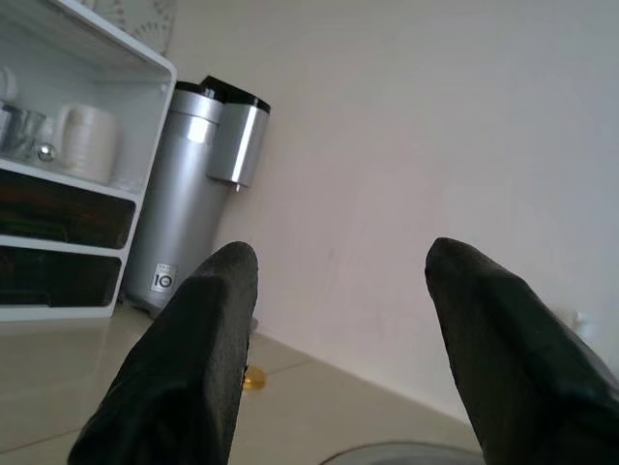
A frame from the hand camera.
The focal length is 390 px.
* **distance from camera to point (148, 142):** 60.0 centimeters
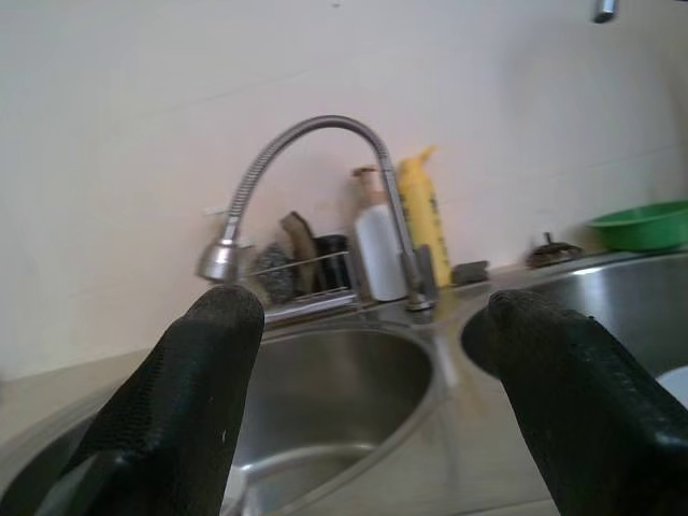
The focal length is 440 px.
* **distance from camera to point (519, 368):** 8.8 centimeters
